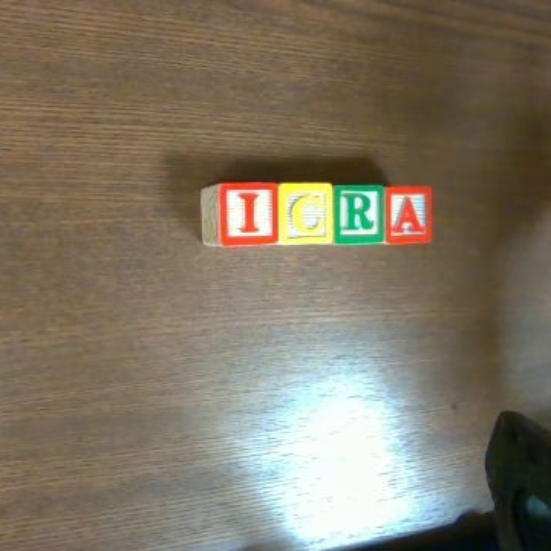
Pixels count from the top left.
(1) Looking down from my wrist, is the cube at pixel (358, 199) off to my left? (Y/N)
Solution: N
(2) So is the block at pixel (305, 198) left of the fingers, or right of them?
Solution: right
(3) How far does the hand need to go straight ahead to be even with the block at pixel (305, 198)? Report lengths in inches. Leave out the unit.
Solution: 6.6
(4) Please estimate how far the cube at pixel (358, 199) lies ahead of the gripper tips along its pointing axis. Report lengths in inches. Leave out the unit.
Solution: 6.9
